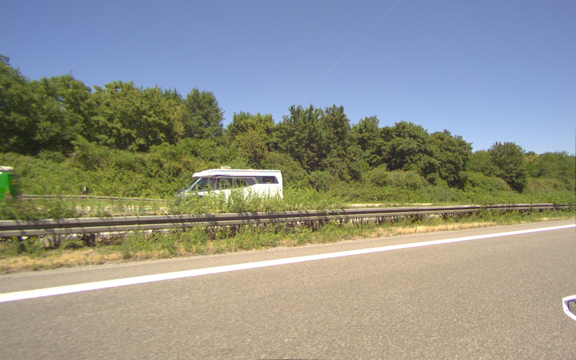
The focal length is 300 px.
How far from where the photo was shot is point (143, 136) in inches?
1282

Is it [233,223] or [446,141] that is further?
[446,141]

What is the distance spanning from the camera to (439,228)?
417 inches

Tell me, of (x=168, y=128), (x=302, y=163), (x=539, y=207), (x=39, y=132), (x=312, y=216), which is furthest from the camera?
(x=302, y=163)

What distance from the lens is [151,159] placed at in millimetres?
28912

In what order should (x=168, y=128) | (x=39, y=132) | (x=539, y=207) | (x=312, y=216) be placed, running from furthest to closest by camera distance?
(x=168, y=128), (x=39, y=132), (x=539, y=207), (x=312, y=216)

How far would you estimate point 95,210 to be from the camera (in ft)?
20.7

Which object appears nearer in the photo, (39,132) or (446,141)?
(39,132)

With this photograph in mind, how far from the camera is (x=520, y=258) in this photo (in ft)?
20.1

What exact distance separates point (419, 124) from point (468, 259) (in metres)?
53.0

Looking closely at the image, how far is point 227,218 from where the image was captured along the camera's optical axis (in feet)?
25.3

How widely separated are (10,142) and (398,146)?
49.0 metres

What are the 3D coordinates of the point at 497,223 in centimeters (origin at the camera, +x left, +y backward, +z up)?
(-878, -1251, -168)

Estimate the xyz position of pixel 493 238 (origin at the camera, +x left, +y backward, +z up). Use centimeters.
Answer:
(-579, -843, -156)

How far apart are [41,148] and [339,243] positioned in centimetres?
3346

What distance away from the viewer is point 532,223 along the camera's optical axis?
41.6 feet

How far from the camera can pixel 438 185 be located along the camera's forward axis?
160ft

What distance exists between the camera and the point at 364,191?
130 feet

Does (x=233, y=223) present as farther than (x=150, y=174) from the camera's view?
No

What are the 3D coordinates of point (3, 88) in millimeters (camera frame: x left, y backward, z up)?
(24175, -24938, 7578)

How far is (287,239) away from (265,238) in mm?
628

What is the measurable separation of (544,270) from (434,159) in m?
48.7

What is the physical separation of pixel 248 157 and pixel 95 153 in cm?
1504
